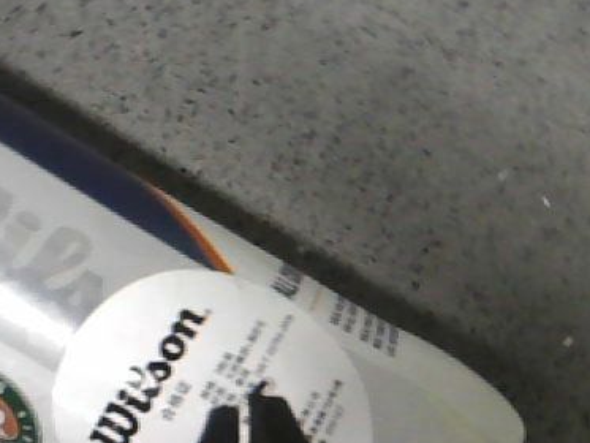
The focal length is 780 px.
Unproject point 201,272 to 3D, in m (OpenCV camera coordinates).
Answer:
(-0.021, 0.012, 0.174)

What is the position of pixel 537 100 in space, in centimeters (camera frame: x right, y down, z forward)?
(7.5, -3.8, 25.3)

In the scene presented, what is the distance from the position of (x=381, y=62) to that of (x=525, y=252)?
0.074 m

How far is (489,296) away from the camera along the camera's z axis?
24.4 centimetres

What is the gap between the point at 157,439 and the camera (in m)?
0.160

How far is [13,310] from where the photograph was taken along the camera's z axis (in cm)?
16.2

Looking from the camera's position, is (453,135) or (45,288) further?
(453,135)

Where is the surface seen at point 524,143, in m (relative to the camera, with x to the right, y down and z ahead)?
(0.071, -0.024, 0.251)

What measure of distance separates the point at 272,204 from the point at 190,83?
1.81 inches

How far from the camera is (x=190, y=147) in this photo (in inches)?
9.47

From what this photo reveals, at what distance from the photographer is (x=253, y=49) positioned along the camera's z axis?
0.246 m

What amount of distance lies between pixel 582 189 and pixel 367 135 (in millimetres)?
69

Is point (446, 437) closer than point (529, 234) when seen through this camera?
Yes

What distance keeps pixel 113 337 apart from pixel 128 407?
1.5 centimetres

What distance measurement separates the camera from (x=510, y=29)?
0.254 meters

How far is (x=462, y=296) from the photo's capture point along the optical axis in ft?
0.799

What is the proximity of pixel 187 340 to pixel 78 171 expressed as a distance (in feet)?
0.162

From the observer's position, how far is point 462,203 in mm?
247

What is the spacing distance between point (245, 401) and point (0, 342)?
5.4 centimetres

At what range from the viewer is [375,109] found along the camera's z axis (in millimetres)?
247

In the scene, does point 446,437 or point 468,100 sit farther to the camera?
point 468,100
